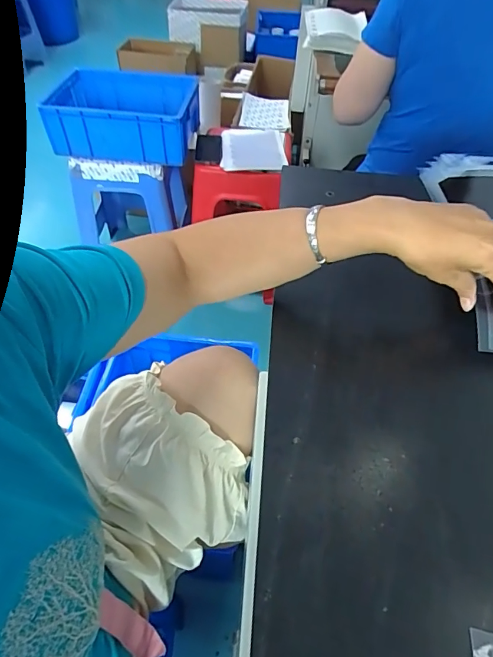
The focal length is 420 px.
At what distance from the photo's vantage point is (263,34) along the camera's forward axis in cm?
242.0

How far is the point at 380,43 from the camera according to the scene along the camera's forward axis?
787mm

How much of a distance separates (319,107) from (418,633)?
1.311m

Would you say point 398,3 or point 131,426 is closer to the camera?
point 131,426

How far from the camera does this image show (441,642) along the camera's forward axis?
26.6cm

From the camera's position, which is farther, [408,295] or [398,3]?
[398,3]

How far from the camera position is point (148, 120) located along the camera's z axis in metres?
1.112

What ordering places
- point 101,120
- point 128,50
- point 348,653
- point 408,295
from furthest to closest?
point 128,50 → point 101,120 → point 408,295 → point 348,653

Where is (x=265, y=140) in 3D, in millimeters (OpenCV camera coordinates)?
(54, -547, 1236)

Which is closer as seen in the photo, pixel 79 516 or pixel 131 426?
pixel 79 516

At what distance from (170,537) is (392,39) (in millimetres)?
872

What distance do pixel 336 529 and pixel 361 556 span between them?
0.076 ft

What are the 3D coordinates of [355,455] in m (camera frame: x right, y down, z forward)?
(0.089, 0.104, 0.347)

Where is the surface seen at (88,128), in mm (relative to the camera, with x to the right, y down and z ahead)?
(-427, -540, 1150)

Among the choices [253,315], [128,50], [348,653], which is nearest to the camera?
[348,653]

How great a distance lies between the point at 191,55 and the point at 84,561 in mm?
2572

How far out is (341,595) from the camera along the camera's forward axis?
0.281 m

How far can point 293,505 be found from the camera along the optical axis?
0.317 meters

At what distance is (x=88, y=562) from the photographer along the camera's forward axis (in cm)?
33.4

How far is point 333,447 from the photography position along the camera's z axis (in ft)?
1.151

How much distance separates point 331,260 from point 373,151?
61.4 centimetres

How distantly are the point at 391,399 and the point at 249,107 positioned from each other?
1466 mm

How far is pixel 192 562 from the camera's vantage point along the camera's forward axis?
53.2 centimetres
